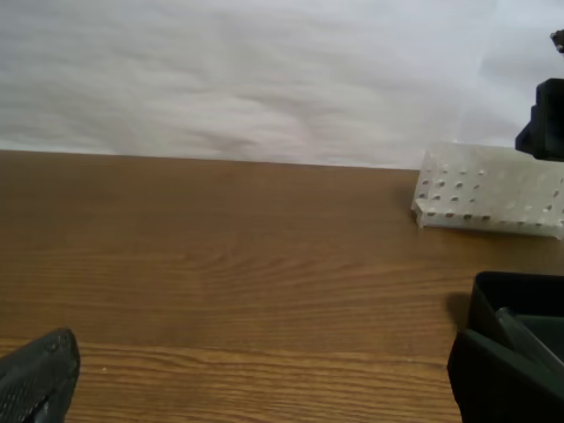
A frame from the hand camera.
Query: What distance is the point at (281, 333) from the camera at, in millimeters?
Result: About 321 mm
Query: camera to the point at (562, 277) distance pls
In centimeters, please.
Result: About 34.3 cm
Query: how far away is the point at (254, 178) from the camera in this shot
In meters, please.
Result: About 0.573 m
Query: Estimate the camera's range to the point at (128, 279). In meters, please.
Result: About 0.364 m
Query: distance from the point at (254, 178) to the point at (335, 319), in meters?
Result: About 0.289 m
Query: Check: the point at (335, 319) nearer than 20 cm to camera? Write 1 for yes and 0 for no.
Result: 0
